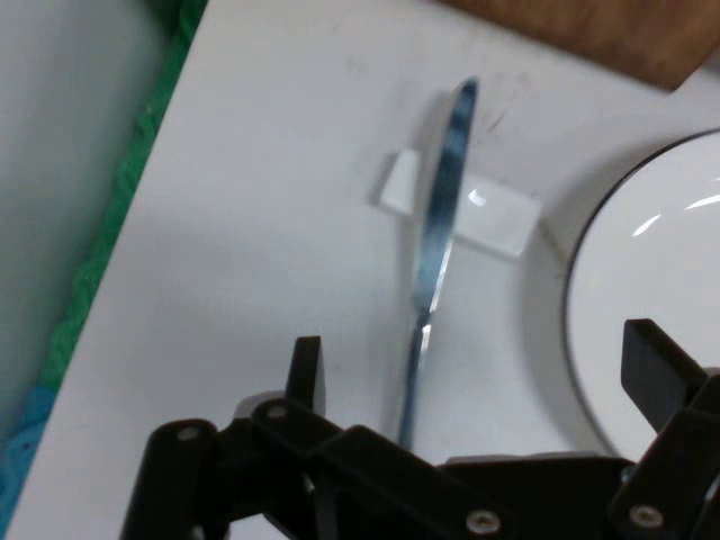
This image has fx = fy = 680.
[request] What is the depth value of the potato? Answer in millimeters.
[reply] Can't see any potato.
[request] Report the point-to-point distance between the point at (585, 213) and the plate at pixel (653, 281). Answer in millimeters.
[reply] 45
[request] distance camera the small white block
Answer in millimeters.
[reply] 322
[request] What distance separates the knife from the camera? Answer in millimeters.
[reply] 326
